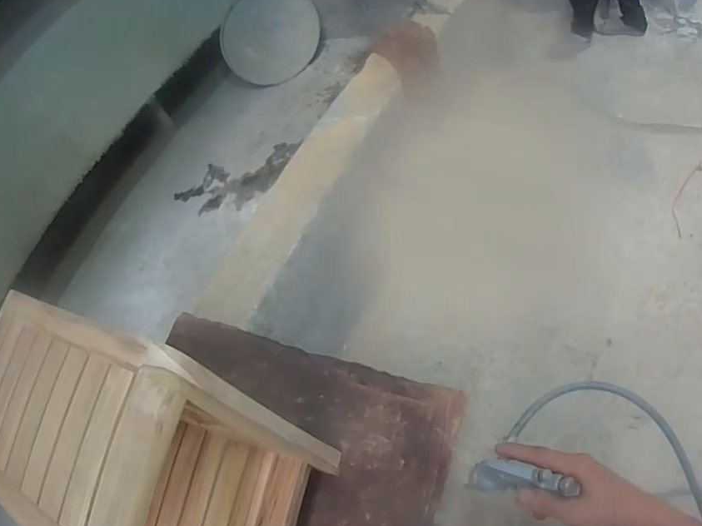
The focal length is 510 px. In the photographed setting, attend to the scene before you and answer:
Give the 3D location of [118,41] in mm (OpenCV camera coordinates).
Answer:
(-1230, -1033, 2216)

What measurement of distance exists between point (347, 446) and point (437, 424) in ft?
0.570

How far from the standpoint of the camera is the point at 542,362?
146.8 centimetres

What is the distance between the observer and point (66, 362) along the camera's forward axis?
23.81 inches

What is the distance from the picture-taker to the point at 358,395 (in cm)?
94.6

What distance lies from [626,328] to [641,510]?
1.204m

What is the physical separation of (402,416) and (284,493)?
0.850 feet

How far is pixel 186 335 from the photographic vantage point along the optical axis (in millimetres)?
1205

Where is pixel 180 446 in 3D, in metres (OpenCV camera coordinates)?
(-0.330, 0.341, 0.877)

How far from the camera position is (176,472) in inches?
33.71

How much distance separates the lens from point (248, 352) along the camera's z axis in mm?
1109

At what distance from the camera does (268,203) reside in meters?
1.506

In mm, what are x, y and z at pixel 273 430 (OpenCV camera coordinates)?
(-120, 241, 711)

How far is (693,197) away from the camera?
1.505 metres

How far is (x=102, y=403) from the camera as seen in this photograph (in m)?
0.540
